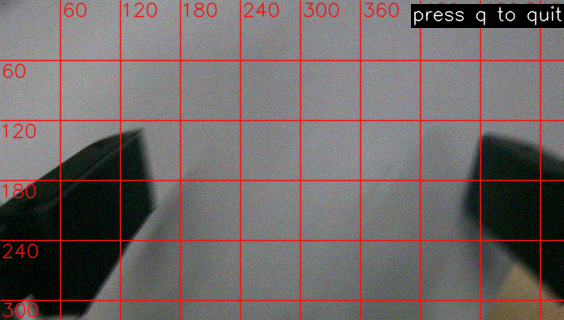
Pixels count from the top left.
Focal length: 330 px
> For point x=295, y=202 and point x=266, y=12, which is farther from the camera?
point x=266, y=12
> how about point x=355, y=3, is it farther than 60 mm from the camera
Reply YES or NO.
YES
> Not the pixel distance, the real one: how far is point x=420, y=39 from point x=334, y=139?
approx. 54 mm
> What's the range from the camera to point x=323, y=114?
approx. 118 mm
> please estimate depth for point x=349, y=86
approx. 122 mm
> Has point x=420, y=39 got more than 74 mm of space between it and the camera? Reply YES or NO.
YES
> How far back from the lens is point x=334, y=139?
approx. 115 mm
